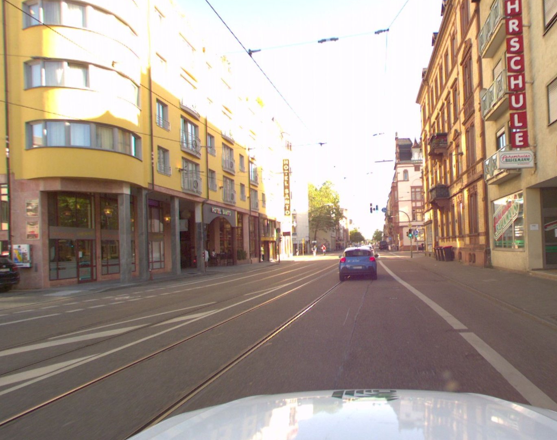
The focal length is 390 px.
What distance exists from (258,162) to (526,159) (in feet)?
112

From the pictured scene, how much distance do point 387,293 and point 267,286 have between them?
20.5 ft

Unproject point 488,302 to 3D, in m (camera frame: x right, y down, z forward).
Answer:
(5.33, 2.07, 9.08)

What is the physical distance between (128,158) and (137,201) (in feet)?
21.8

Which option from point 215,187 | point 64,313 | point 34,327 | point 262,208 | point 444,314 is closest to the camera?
point 444,314

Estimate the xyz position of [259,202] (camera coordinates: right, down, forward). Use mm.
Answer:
(-1581, -1749, 43613)

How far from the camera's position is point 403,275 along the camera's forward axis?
61.0 feet

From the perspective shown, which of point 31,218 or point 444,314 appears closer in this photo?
point 444,314

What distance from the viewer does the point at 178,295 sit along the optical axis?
611 inches

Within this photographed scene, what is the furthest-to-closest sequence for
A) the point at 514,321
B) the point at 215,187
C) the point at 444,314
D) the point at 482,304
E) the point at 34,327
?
the point at 215,187, the point at 34,327, the point at 482,304, the point at 444,314, the point at 514,321

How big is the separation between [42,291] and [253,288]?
10.0 metres

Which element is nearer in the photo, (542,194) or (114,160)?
(542,194)

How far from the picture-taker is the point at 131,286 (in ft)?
68.1

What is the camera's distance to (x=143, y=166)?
23.5m

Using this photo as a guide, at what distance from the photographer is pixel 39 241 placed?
20.6 meters

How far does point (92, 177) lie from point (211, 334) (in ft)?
50.0

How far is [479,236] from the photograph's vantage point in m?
19.0

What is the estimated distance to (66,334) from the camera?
9085mm

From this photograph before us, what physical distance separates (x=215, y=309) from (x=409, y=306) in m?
5.13

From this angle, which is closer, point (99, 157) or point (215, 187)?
point (99, 157)

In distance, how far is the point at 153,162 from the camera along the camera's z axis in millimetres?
24432

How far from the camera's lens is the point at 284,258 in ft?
177

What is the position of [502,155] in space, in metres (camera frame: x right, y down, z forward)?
(7.66, -2.21, 12.36)
